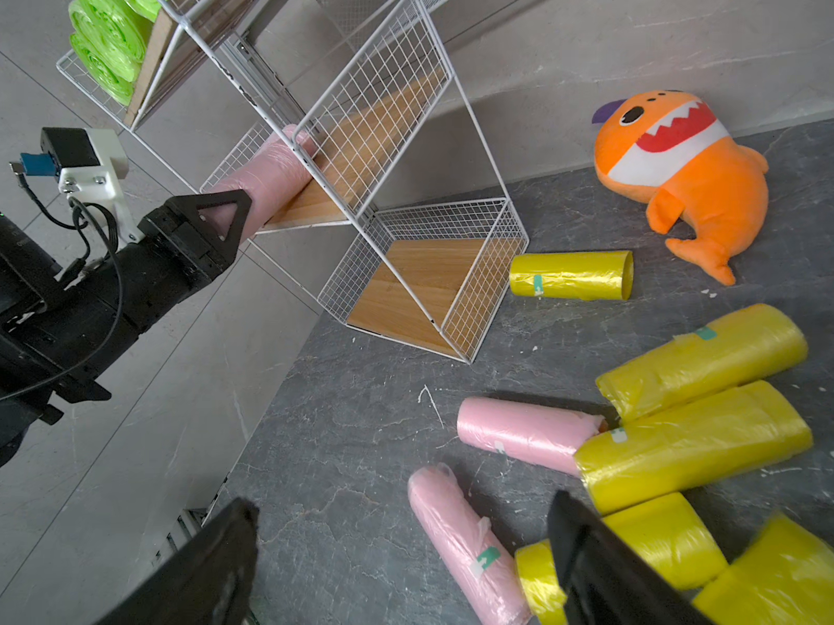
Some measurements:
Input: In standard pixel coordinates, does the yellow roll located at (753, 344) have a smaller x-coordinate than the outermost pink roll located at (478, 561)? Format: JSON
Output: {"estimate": "no"}
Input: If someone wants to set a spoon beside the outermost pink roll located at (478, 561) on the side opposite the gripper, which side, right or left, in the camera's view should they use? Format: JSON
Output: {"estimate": "right"}
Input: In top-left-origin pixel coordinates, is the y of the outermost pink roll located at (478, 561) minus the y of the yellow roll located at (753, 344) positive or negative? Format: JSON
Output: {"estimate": "positive"}
